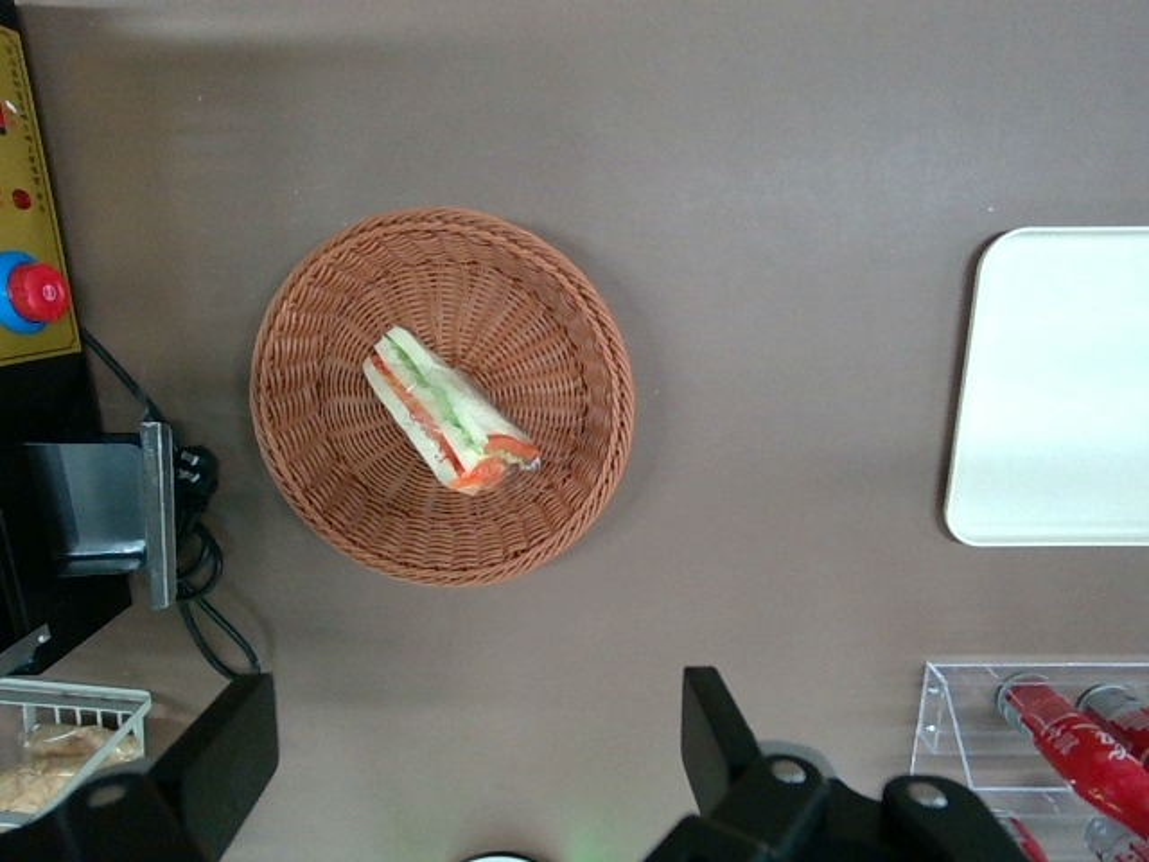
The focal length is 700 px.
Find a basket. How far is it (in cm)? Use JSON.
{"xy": [460, 277], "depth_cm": 54.4}
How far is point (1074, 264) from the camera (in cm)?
54.1
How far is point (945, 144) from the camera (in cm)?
52.2
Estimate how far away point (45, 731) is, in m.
0.661
